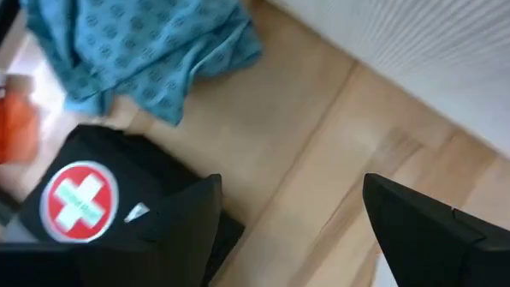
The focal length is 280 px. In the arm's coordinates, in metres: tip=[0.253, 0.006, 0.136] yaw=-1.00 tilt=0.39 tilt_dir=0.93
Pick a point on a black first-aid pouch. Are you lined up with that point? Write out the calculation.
Black first-aid pouch: at (86, 210)
Going straight down, the gripper lands at: (303, 158)
Offset right in the picture ≈ -0.179 m
Offset up in the picture ≈ -0.042 m
Picture right, in the arm's axes = (cos(yaw), sin(yaw)) = (cos(-1.00), sin(-1.00)) = (0.540, -0.841)
Picture up, in the arm's axes = (-sin(yaw), cos(yaw)) = (0.841, 0.540)
Move = offset right × picture right + offset up × picture up = -0.179 × (0.540, -0.841) + (-0.042) × (0.841, 0.540) = (-0.132, 0.128) m
Target = tip + move = (0.253, 0.006) + (-0.132, 0.128) = (0.121, 0.134) m
Distance to move = √((-0.132)² + 0.128²) = 0.184 m
Lined up (within 0.02 m)? 0.184 ≥ 0.02, so no
